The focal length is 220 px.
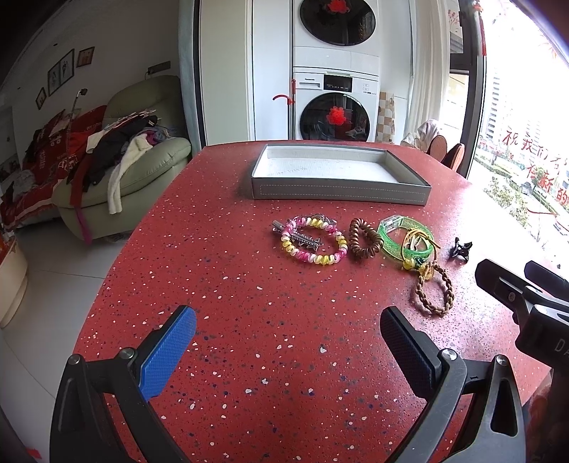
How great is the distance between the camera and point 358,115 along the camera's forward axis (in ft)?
4.11

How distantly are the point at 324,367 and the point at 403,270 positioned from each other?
134 millimetres

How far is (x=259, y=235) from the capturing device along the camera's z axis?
25.5 cm

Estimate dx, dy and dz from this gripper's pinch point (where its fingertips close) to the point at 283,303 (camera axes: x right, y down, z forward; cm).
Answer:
(-0.2, 1.6, 5.0)

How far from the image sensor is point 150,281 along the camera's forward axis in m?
0.20

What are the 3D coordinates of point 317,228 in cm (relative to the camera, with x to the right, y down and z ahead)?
(3.6, -1.8, 26.1)

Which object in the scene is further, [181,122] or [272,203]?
[181,122]

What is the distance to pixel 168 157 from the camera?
867 mm

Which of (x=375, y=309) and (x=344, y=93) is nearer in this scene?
(x=375, y=309)

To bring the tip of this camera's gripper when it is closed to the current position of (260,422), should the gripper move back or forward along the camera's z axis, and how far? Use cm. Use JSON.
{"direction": "back", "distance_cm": 2.7}

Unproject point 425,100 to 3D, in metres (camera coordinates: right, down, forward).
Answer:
(0.894, -0.924, 0.982)

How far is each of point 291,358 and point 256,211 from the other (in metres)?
0.21

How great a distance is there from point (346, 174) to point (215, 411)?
407 mm

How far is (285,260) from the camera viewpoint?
22.2cm

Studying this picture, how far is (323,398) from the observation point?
117 mm

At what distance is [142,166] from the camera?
83.8cm

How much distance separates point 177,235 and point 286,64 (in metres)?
1.41

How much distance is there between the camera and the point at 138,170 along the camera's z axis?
2.741 feet

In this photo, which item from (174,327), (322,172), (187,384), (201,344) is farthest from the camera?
(322,172)

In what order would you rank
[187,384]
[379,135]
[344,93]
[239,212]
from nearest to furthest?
[187,384]
[239,212]
[344,93]
[379,135]

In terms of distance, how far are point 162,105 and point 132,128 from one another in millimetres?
398

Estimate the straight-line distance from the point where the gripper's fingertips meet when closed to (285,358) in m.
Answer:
0.05

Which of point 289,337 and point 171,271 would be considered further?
point 171,271

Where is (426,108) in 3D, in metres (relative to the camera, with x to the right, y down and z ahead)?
(0.901, -0.872, 1.006)

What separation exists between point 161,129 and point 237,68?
0.56 m

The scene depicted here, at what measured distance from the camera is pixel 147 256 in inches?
9.02

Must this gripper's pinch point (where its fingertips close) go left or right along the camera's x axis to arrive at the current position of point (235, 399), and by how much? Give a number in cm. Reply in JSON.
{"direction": "left", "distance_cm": 3.4}
